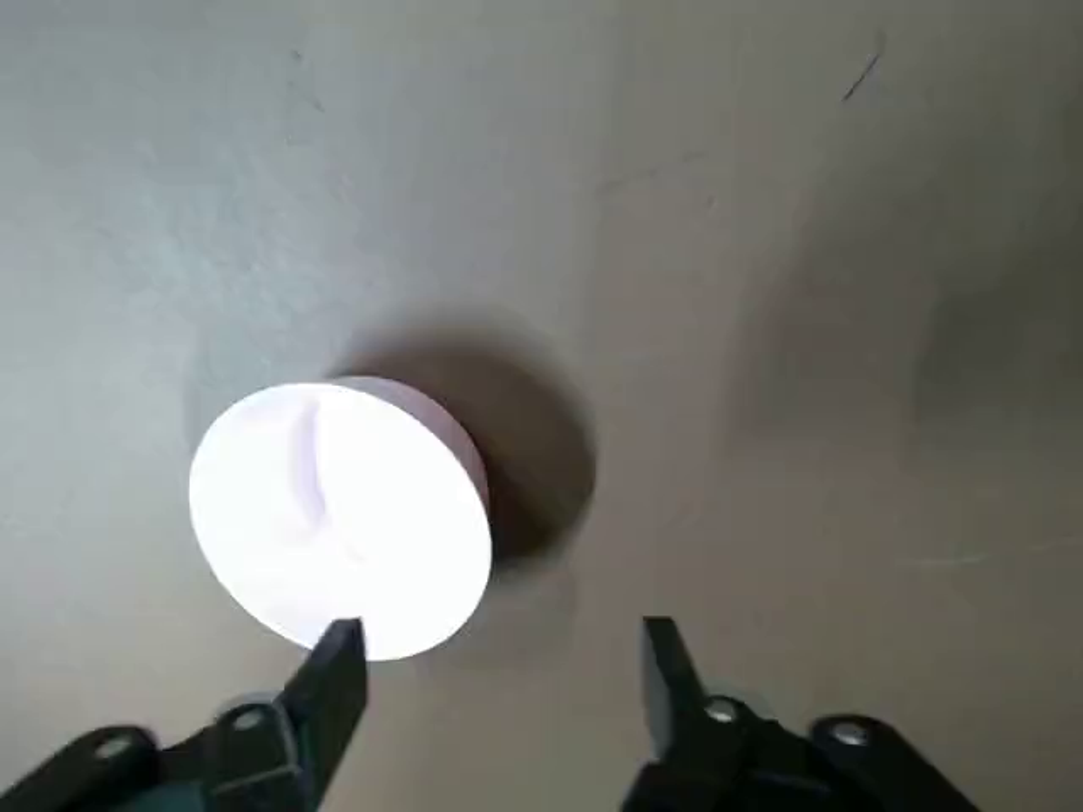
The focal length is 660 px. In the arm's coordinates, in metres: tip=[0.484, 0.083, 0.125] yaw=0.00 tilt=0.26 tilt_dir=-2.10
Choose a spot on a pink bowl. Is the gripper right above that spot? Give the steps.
Pink bowl: pixel (339, 516)
Spot straight below the gripper: (563, 443)
Gap right in the picture ≈ -0.103 m
Gap up in the picture ≈ -0.042 m
Picture right, in the arm's axes = (cos(yaw), sin(yaw)) = (cos(0.00), sin(0.00)) = (1.000, 0.000)
Picture up, in the arm's axes = (-sin(yaw), cos(yaw)) = (0.000, 1.000)
Move = gap right · picture right + gap up · picture up = -0.103 · (1.000, 0.000) + (-0.042) · (0.000, 1.000) = (-0.103, -0.042) m
New position = tip + move = (0.484, 0.083) + (-0.103, -0.042) = (0.381, 0.041) m
Distance to move = √((-0.103)² + (-0.042)²) = 0.111 m
Lined up (within 0.02 m)? 0.111 ≥ 0.02, so no
